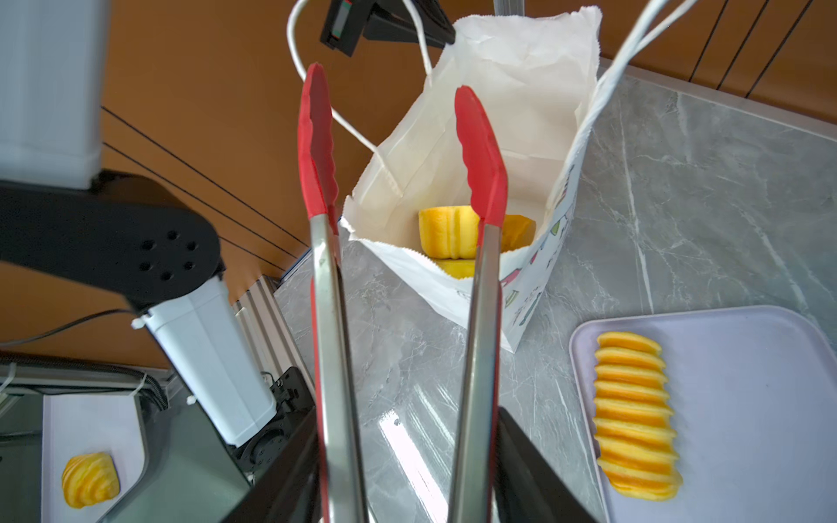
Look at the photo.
- How far must you still advance to be level with the ridged long loaf seen at [634, 412]? Answer in a sentence.
- That'd be 13.4 cm.
- What's the along-axis gap between the gripper tips and the flat lilac tray seen at [746, 407]? Answer in a sentence.
- I'd say 13.7 cm.
- The gripper needs to line up with the ridged long loaf seen at [634, 412]; what side-to-side move does that take? Tell me briefly.
- Should be 22.1 cm right.
